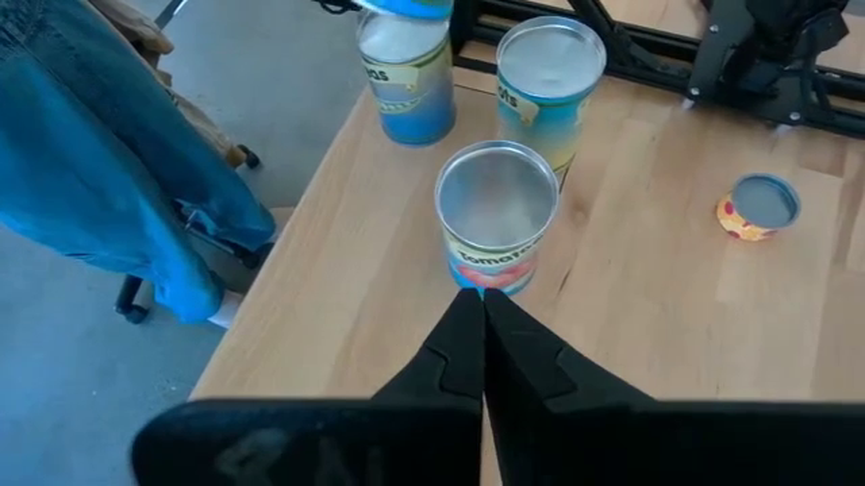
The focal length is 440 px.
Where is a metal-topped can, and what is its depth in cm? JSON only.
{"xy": [496, 186], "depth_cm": 24.2}
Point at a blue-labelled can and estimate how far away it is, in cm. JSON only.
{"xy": [403, 42], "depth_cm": 28.2}
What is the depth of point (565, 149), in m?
0.32
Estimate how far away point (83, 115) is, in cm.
67.0
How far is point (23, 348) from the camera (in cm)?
137.0
